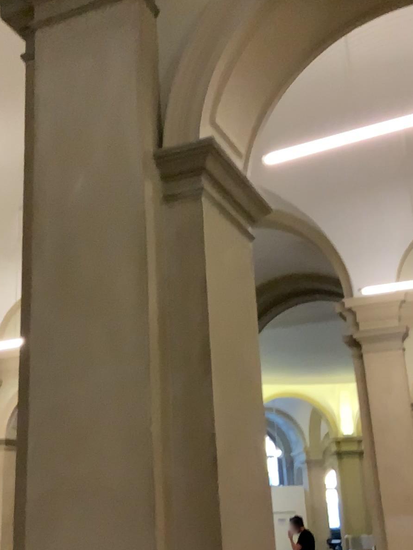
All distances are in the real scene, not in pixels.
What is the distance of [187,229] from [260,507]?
3.73 feet

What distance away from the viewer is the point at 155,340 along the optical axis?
291 centimetres

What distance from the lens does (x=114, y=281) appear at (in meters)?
2.88

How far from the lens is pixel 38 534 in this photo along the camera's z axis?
272 cm

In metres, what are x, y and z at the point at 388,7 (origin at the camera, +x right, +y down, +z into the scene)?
(0.86, -1.27, 3.61)

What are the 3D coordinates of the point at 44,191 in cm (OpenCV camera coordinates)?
(-70, -36, 319)

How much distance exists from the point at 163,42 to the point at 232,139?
1.77ft

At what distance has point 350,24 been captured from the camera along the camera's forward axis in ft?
12.1

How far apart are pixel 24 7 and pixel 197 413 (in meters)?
2.16

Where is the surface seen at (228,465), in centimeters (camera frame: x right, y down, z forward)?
(8, 71, 276)

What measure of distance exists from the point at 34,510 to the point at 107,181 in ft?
4.33

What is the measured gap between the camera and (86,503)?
267 cm

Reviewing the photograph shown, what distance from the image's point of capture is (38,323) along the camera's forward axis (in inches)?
119

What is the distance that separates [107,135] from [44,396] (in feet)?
3.60

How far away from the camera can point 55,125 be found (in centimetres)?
324

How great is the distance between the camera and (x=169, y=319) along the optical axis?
2964 mm

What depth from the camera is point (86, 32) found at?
3312 mm
